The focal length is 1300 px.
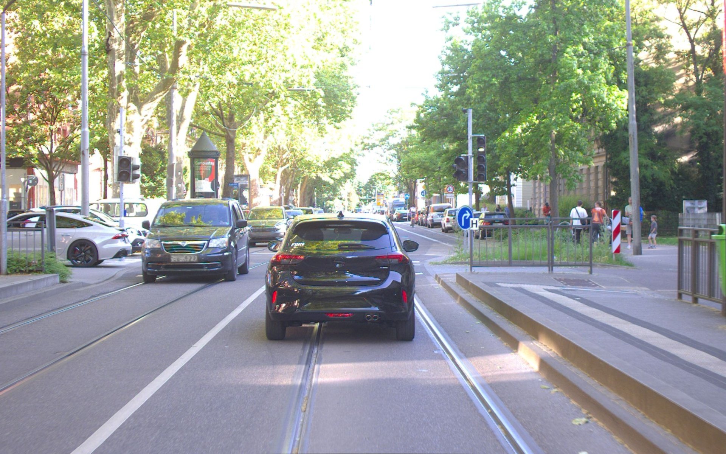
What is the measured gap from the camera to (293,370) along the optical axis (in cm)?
1206

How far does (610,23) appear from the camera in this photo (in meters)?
49.4

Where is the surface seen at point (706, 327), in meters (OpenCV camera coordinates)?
(3.52, 1.05, 13.17)

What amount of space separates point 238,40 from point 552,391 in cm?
3569

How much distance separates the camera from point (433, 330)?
1601 centimetres

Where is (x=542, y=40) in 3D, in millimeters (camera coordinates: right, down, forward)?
(7141, -7061, 50732)

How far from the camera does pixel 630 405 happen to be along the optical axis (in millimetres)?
9025

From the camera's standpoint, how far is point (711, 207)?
53.1 m

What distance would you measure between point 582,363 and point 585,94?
4002 centimetres

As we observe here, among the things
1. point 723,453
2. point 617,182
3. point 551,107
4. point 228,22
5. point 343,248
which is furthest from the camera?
point 617,182

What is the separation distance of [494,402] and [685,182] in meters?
49.2

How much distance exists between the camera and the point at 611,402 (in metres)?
9.14

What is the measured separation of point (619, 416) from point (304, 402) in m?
2.71

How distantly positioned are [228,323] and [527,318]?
4.01 meters

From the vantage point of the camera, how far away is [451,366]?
1250cm

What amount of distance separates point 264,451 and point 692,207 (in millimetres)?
54775

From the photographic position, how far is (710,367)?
31.8 ft

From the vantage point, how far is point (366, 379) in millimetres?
11479

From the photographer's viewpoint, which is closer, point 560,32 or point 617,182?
point 560,32

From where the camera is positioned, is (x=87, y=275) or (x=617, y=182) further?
(x=617, y=182)

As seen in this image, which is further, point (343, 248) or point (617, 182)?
point (617, 182)

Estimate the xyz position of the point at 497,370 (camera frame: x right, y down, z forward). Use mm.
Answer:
(1272, 1364, 12001)

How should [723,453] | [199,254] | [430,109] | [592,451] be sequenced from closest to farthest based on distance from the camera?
[723,453]
[592,451]
[199,254]
[430,109]
